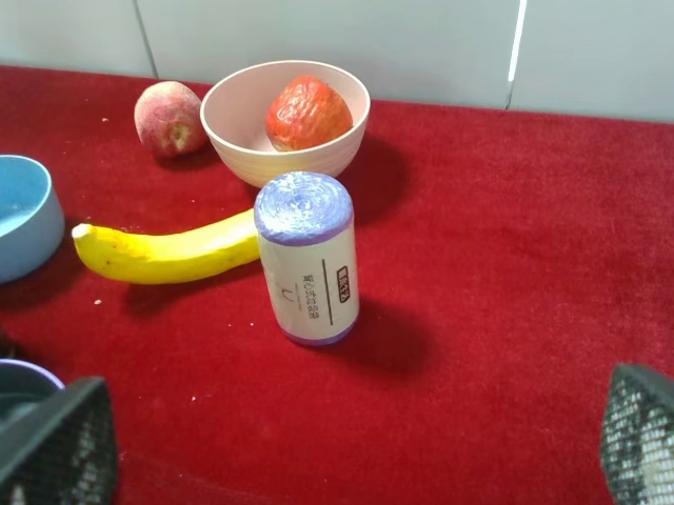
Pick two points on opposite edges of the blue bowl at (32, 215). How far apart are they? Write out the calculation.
True size ≈ 9.2 cm
Opposite edges: (32, 160), (32, 270)
Size in the image = 270 - 160 = 110 px
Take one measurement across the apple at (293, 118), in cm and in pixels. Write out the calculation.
True size ≈ 7.0 cm
Opposite edges: (267, 132), (339, 96)
Size in the image = sqrt((339 - 267)^2 + (132 - 96)^2) = 80 px
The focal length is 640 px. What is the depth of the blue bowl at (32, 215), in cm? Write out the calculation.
Distance = focal length * true size / size in the image = 640 * 9.2 / 110 = 53.5 cm
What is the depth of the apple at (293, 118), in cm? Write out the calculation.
Distance = focal length * true size / size in the image = 640 * 7.0 / 80 = 56.0 cm
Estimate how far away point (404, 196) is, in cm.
55.6
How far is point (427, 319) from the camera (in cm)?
45.8
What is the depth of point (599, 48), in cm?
60.0
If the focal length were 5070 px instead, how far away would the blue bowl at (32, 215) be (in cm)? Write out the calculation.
Distance = focal length * true size / size in the image = 5070 * 9.2 / 110 = 424.0 cm
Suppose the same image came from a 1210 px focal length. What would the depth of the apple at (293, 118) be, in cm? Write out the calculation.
Distance = focal length * true size / size in the image = 1210 * 7.0 / 80 = 105.9 cm
